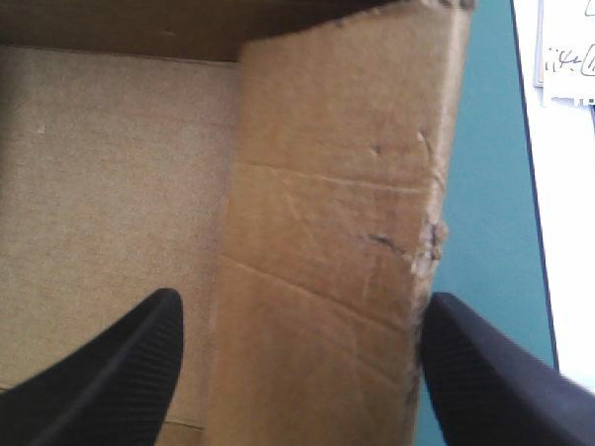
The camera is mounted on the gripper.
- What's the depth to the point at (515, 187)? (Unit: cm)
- 27 cm.
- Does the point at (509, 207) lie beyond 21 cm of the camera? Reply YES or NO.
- YES.
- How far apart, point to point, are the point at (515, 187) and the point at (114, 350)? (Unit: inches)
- 9 in.
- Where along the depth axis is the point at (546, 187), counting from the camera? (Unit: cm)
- 29 cm.
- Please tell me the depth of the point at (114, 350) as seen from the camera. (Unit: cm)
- 9 cm.
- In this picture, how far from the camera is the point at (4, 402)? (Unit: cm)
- 7 cm.
